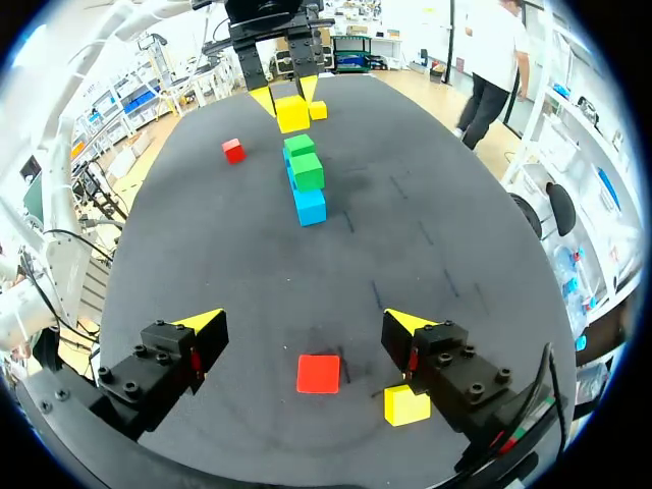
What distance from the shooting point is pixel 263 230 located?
24.7cm

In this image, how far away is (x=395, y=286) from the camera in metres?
0.20

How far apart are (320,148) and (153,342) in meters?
0.34

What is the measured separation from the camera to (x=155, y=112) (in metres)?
2.78

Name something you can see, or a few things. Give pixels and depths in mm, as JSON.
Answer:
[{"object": "yellow cube", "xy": [406, 404], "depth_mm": 128}, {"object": "red cube", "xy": [318, 374], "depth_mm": 134}]

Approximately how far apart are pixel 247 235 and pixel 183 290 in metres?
0.10

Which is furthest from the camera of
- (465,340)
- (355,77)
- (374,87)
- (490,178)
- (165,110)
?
(165,110)

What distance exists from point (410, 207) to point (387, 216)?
1.38 inches

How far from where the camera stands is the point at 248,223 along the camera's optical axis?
0.26 metres

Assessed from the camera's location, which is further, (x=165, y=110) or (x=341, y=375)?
(x=165, y=110)

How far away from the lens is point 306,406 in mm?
142

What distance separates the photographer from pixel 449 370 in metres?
0.05

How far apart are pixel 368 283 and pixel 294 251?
0.274 feet

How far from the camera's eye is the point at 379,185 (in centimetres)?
27.0

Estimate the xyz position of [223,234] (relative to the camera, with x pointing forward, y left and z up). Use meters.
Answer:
(0.251, 0.110, 0.004)

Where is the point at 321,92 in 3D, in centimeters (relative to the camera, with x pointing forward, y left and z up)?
(49.2, -2.3, 39.8)

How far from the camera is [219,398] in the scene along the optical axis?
147mm
